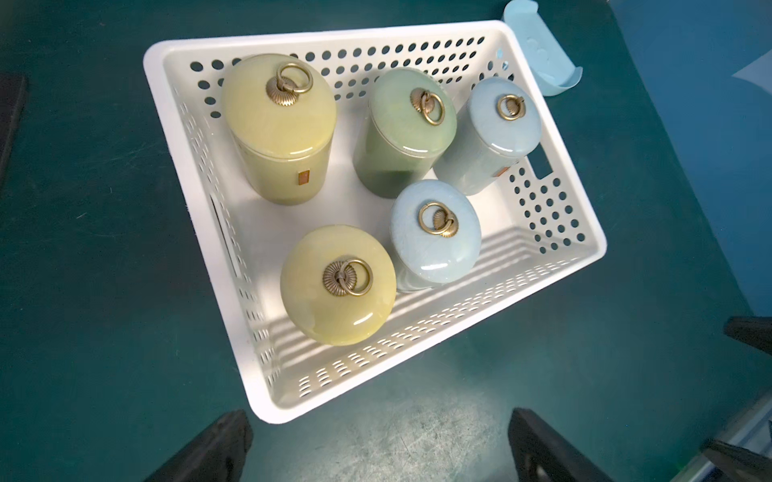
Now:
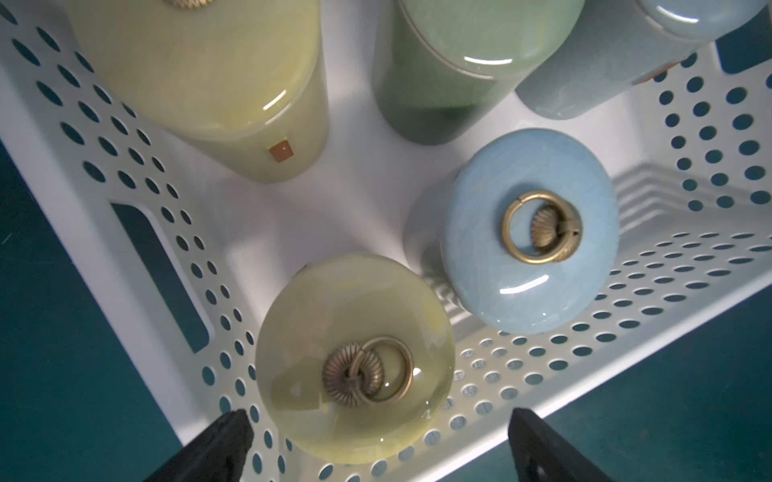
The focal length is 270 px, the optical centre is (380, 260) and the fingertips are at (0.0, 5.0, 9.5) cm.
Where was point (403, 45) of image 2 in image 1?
[372, 143]
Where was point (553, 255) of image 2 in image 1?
[444, 231]
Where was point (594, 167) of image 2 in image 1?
[463, 199]
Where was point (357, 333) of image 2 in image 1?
[342, 257]
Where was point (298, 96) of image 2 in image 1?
[320, 149]
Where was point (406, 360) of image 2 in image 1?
[369, 273]
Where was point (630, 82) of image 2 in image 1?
[491, 175]
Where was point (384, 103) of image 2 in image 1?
[360, 172]
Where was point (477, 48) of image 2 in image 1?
[409, 143]
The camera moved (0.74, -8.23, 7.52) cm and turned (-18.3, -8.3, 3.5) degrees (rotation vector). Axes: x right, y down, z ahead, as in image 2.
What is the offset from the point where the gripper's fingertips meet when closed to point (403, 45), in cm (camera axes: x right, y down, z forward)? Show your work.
Same point in image 1: (372, 143)
Lens distortion: small, but non-square pixels can throw off triangulation
Depth ≈ 11.0 cm
Right of the camera ≈ 1.0 cm
Down from the camera ≈ -8.2 cm
From the fingertips = (right, down, depth) − fingertips = (1.0, -8.2, 11.0) − (0.0, 5.0, 9.5) = (1.0, -13.2, 1.5) cm
Between the fingers? no
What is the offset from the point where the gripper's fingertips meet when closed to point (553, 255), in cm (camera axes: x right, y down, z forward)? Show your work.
Same point in image 1: (444, 231)
Lens distortion: small
Without the rotation = (444, 231) rotated by (18.3, 8.3, -3.5) degrees = (491, 127)
Parallax in y = 127 − 255 = -128 px
Pixels from centre = 127 − 260 = -133 px
Depth = (focal length × move down − pixels from centre × move ahead) ÷ parallax = (270 × (-8.23) − (-133) × 7.52) ÷ (-128) = (-2222.1 − (-1000.16)) ÷ (-128) = -1221.94 ÷ (-128) = 9.5 cm
Right of the camera = (x − centre x) × depth ÷ focal length = (553 − 380) × 9.5 ÷ 270 = 6.1 cm
Down from the camera = (y − centre y) × depth ÷ focal length = (255 − 260) × 9.5 ÷ 270 = -0.2 cm
From the fingertips = (right, down, depth) − fingertips = (6.1, -0.2, 9.5) − (0.0, 5.0, 9.5) = (6.1, -5.2, 0.0) cm
Between the fingers? no
